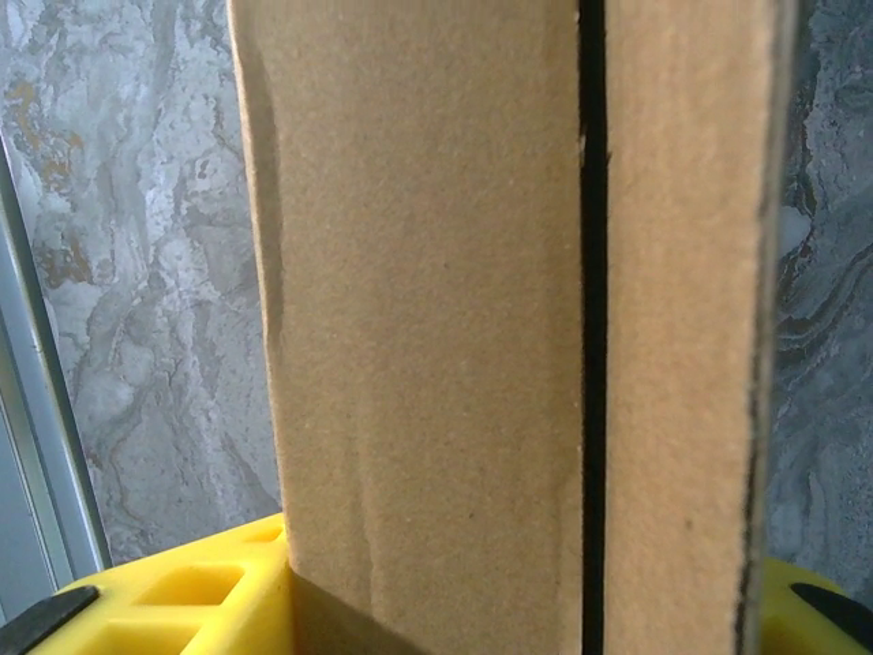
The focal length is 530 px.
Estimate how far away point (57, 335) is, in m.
0.194
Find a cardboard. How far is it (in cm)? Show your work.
Location: (411, 128)
Edges: (265, 328), (580, 324)
Span in pixels = sqrt((580 - 265)**2 + (328 - 324)**2) = 315 px
Physical span ~ 3.6 cm
Distance from the camera = focal length * physical span / span in pixels = 530 * 3.6 / 315 = 6.1 cm
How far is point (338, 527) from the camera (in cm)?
6.5
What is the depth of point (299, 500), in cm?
6.6
